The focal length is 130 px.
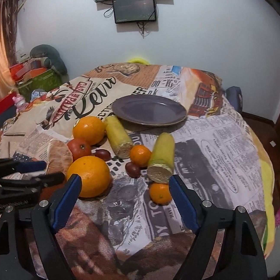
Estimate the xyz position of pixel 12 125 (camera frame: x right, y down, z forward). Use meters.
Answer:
(-0.447, -0.056, 0.310)

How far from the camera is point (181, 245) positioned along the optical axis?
118 mm

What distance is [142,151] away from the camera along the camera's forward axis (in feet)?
0.665

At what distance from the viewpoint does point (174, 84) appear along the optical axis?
0.475 meters

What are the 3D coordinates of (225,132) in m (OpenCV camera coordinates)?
(0.212, -0.021, 0.281)

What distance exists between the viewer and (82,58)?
3.980ft

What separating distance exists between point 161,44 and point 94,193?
1374 millimetres

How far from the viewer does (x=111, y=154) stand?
0.238 m

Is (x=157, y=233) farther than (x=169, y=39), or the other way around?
(x=169, y=39)

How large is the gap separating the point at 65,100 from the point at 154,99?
290 mm

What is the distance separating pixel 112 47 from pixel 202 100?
3.944 ft

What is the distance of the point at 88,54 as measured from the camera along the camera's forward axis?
3.870 ft

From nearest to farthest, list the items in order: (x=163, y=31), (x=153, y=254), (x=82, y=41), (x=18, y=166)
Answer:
1. (x=153, y=254)
2. (x=18, y=166)
3. (x=163, y=31)
4. (x=82, y=41)

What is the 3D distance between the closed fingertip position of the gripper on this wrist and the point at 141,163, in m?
0.076

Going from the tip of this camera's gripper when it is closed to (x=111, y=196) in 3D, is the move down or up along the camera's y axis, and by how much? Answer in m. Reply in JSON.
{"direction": "down", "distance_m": 0.040}

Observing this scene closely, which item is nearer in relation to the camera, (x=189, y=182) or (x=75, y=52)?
(x=189, y=182)

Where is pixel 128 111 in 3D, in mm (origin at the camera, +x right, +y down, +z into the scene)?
(-30, -74, 333)

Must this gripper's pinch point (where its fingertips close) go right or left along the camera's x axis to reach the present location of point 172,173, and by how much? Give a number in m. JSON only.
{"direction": "right", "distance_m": 0.054}

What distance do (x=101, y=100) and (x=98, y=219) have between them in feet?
1.172

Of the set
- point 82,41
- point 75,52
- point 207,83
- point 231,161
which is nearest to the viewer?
point 231,161

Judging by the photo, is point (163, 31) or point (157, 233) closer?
point (157, 233)

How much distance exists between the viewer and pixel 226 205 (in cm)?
15.6

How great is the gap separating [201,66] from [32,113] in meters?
1.445

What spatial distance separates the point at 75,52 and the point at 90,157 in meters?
1.570

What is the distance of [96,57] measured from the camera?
3.959ft

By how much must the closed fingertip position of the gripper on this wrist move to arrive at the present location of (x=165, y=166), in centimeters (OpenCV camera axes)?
(4.4, -0.9, 2.5)

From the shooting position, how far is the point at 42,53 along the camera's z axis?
38.55 inches
